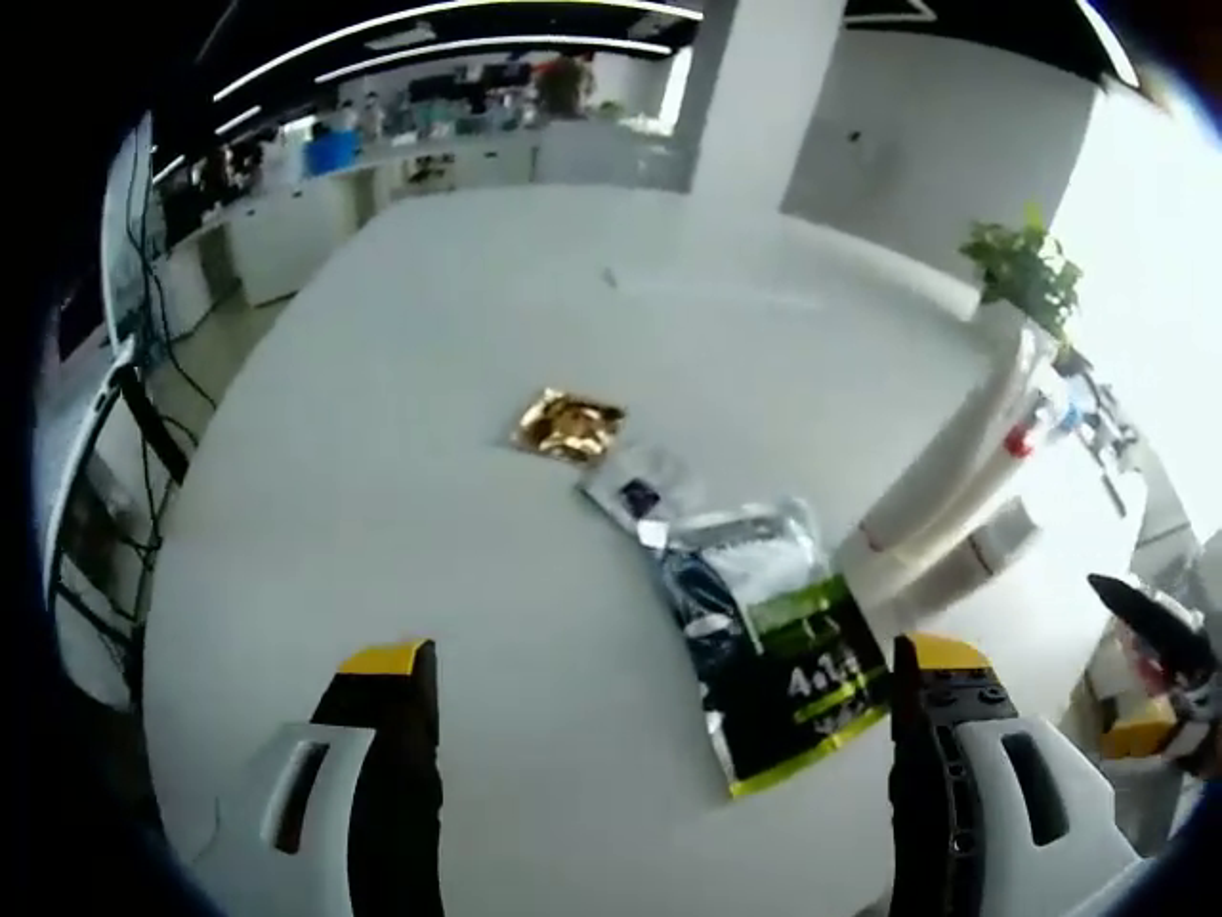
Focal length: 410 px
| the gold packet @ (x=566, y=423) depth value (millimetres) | 274 |
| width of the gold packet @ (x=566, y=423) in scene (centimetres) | 6.8 |
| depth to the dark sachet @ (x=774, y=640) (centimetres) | 19.3 |
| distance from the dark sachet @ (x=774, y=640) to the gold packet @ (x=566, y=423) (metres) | 0.191 |
